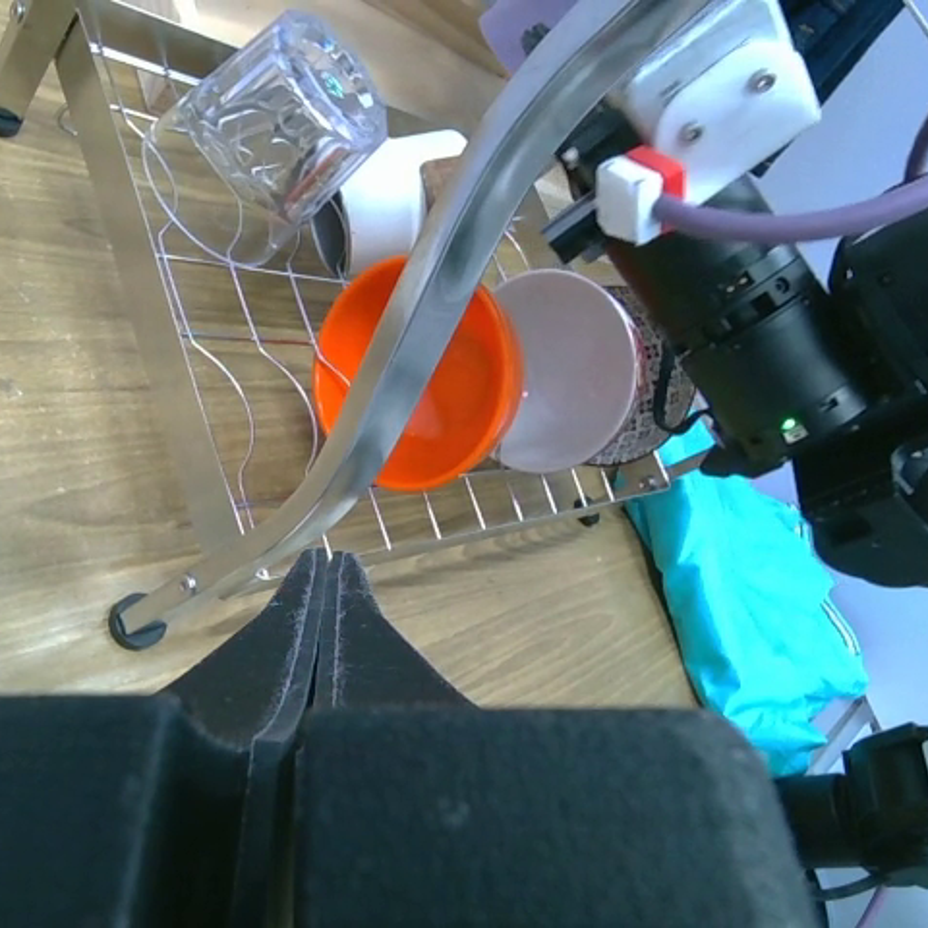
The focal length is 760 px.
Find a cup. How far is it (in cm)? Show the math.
Pixel: (273, 130)
Opposite edges: (207, 76), (324, 203)
Size in the image = sqrt((324 - 207)**2 + (203 - 76)**2) = 173 px
Physical size ~ 7.3 cm
Depth = focal length * physical size / size in the image = 760 * 7.3 / 173 = 32.1 cm
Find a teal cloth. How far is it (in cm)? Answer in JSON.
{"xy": [768, 646], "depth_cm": 63.1}
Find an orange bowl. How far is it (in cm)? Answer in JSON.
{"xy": [470, 397], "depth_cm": 35.8}
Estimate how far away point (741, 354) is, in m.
0.277
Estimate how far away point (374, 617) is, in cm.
10.6
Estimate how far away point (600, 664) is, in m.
0.526
